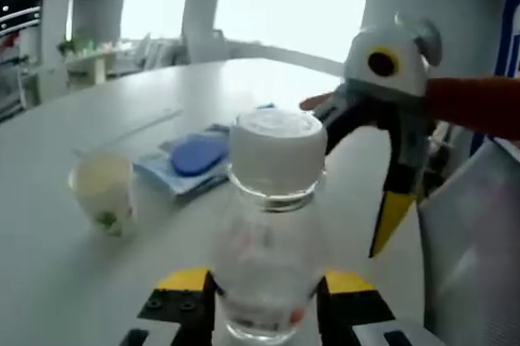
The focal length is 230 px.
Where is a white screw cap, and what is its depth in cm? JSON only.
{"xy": [277, 145], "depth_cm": 6.2}
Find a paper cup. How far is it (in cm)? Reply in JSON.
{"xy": [101, 181], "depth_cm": 19.7}
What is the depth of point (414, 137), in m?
0.154
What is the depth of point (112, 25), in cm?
288.4
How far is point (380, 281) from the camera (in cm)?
21.5
